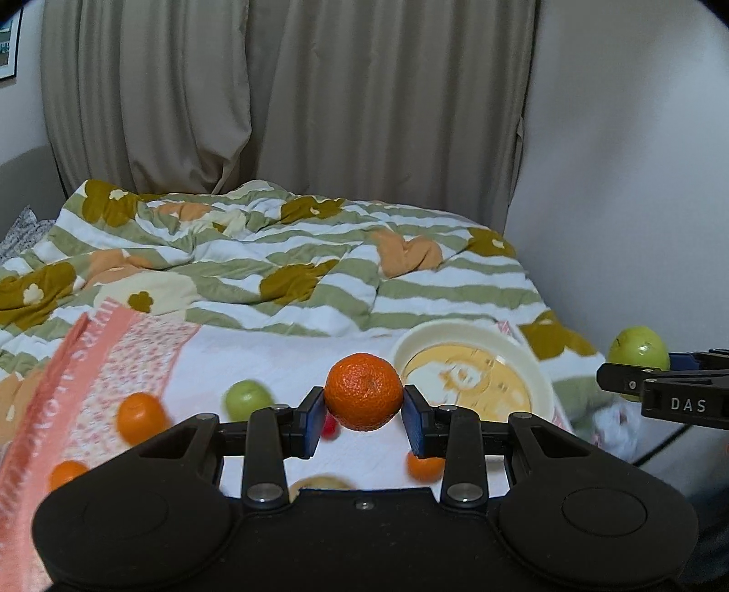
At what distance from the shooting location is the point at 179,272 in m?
0.787

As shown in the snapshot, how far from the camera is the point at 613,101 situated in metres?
0.629

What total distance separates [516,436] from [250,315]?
0.716 m

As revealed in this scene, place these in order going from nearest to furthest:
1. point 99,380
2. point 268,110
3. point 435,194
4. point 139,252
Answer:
1. point 99,380
2. point 139,252
3. point 268,110
4. point 435,194

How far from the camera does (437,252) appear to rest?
0.985 metres

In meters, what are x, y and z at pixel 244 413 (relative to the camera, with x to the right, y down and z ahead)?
(-0.112, 0.088, 0.293)

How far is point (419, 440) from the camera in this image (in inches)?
4.23

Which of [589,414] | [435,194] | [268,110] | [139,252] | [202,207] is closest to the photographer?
[589,414]

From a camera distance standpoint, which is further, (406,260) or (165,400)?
(406,260)

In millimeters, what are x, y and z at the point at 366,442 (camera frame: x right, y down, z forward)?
(1, 124, 324)

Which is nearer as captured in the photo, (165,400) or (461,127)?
(165,400)

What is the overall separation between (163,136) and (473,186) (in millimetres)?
1349

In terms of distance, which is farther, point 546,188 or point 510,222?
point 510,222

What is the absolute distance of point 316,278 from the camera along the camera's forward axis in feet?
2.672

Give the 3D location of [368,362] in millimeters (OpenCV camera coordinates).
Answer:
(1, 19, 144)

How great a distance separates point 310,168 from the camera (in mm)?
1357

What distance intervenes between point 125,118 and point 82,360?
47.87 inches

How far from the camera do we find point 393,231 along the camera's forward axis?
1.030 meters

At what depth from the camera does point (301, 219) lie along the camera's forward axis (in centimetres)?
111.9

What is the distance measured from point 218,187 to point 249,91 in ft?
1.398

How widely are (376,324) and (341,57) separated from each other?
105.1 cm

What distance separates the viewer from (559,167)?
3.128 feet

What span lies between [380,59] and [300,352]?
120.7 centimetres
